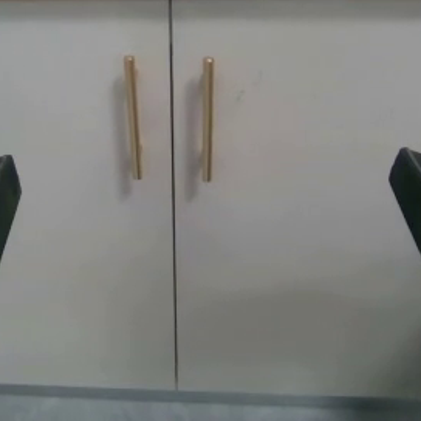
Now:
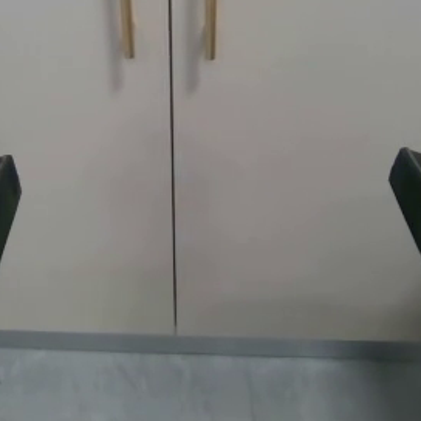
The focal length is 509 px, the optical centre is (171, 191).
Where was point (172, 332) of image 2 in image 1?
[173, 386]
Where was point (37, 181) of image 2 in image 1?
[54, 266]
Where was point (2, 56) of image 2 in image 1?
[25, 169]
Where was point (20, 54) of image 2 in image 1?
[41, 168]
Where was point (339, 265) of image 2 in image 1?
[323, 333]
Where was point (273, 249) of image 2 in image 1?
[263, 321]
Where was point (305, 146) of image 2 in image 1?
[291, 240]
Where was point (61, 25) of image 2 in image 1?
[77, 146]
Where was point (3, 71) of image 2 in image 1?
[26, 181]
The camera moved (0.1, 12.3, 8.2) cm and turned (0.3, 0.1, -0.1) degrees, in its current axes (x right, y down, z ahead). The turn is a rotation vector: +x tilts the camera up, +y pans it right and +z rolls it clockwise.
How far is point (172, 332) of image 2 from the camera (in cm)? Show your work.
In image 1: (173, 386)
Lens distortion: small
Corrected for the turn = (173, 386) rotated by (-0.3, -0.1, 0.1) degrees = (172, 389)
Disparity in y = 389 - 332 = 57 px
Pixels from centre = 389 - 191 = 198 px
Depth = (focal length · move down - pixels from centre · move ahead) / disparity = (509 · 12.3 - 198 · 8.2) / 57 = (6260.7 - 1623.6) / 57 = 4637.1 / 57 = 81.4 cm
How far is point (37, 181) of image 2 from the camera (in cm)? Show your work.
In image 1: (54, 266)
Lens distortion: small
Corrected for the turn = (54, 266) rotated by (-0.3, -0.1, 0.1) degrees = (53, 269)
Disparity in y = 269 - 181 = 88 px
Pixels from centre = 269 - 191 = 78 px
Depth = (focal length · move down - pixels from centre · move ahead) / disparity = (509 · 12.3 - 78 · 8.2) / 88 = (6260.7 - 639.6) / 88 = 5621.1 / 88 = 63.9 cm
